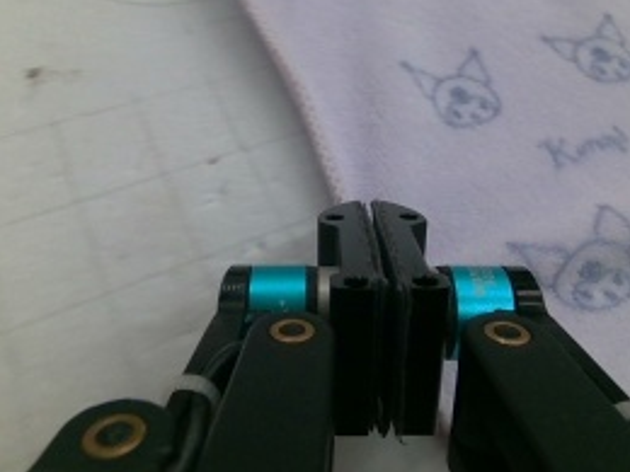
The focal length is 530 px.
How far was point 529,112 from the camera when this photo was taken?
0.456 feet

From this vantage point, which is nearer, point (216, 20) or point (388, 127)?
point (388, 127)

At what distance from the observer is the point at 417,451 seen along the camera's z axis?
9.5 cm

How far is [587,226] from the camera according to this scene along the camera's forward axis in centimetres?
11.4

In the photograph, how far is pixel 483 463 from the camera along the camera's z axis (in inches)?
2.79

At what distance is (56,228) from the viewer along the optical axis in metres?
0.110

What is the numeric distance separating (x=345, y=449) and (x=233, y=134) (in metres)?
0.076

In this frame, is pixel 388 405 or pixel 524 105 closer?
pixel 388 405

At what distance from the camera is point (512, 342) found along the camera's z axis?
0.070 meters

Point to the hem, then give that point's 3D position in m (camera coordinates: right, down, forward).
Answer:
[299, 85], at (-0.004, -0.036, 0.126)

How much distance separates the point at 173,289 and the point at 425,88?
8.2 cm

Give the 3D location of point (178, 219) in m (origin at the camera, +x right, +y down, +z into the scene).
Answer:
(-0.030, -0.004, 0.115)

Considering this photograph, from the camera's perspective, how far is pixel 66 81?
130 millimetres

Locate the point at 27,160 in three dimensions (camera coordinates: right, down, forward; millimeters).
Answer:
(-65, -17, 117)

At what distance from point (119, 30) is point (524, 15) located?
12.4 centimetres

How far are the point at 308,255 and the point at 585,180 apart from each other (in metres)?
0.069

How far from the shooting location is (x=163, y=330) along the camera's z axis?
0.103 metres

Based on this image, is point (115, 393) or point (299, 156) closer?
point (115, 393)
